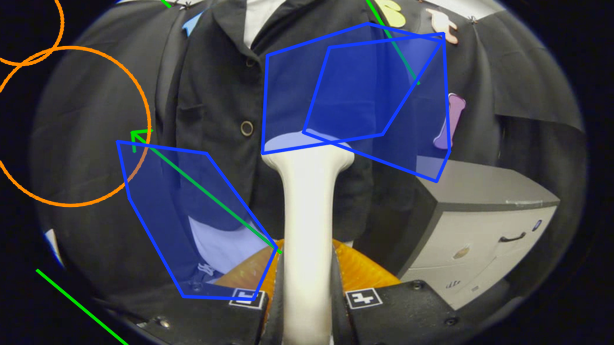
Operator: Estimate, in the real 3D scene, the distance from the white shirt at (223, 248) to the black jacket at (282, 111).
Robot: Around 289 mm.
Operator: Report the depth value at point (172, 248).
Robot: Around 798 mm.
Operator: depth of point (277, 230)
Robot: Around 269 mm.
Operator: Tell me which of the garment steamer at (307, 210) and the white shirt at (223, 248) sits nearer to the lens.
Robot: The garment steamer.
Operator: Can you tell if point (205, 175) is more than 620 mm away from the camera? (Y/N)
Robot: N.
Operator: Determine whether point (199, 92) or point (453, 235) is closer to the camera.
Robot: Point (453, 235).
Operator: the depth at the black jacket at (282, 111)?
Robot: Around 250 mm.
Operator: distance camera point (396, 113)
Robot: Around 247 mm.
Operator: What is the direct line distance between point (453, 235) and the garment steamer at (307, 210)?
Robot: Around 259 mm.
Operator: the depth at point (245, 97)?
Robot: Around 248 mm.
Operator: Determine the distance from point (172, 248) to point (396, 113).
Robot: Around 1244 mm.
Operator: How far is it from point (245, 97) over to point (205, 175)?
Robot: Around 154 mm.
